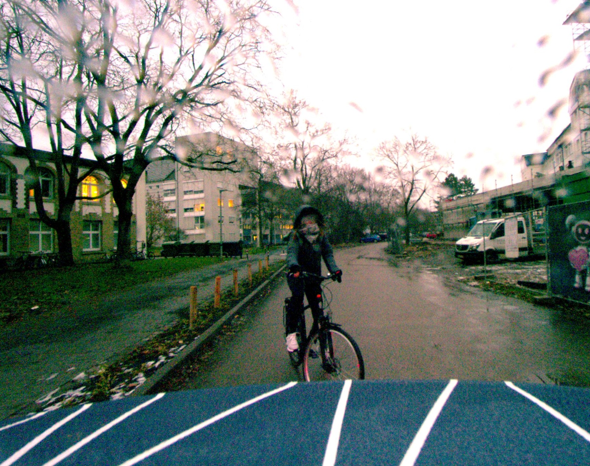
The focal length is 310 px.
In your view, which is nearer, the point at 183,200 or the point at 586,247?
the point at 586,247

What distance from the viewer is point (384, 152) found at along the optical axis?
91.5 feet

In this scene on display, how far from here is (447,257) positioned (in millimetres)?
19214

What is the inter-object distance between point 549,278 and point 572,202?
2360mm

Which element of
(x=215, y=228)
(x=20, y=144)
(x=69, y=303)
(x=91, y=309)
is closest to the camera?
(x=91, y=309)

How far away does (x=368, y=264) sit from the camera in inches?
668

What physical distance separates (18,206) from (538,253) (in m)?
27.9

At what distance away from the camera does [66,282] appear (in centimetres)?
1310

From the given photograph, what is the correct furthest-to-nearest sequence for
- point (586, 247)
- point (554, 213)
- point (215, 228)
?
point (215, 228) > point (554, 213) > point (586, 247)

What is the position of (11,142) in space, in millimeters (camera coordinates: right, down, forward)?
(-13952, -4625, 18535)

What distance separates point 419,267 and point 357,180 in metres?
25.7

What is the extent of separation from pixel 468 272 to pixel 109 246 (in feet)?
85.6

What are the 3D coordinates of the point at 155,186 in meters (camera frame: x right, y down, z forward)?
(-24.23, -8.60, 61.79)

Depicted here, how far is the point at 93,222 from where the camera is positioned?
26663mm

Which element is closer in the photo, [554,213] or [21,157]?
[554,213]

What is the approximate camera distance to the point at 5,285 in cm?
1319

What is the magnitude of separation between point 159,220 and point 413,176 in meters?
33.8

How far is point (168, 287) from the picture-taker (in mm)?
10884

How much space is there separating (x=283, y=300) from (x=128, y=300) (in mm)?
6894

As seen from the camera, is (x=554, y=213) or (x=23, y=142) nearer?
(x=554, y=213)

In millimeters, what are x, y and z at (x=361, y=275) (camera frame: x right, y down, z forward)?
(2855, 1769, 12647)

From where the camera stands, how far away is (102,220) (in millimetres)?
26916

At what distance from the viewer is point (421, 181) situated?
90.2 ft
